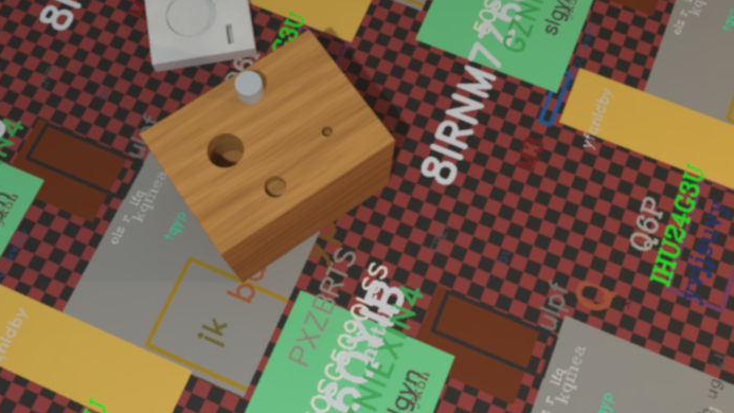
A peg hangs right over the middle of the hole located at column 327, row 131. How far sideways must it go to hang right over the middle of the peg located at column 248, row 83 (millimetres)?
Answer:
50
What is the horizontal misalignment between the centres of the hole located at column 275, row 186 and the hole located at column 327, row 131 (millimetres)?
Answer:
44
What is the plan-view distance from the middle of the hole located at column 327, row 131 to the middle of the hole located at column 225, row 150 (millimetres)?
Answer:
58
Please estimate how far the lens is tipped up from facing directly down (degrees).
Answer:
18
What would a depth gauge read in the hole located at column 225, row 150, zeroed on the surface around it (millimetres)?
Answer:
26
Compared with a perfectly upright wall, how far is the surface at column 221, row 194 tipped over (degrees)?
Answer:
90
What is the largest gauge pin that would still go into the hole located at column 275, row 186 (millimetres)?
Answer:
13
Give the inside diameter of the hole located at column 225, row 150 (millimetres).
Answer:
21
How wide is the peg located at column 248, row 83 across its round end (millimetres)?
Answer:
15
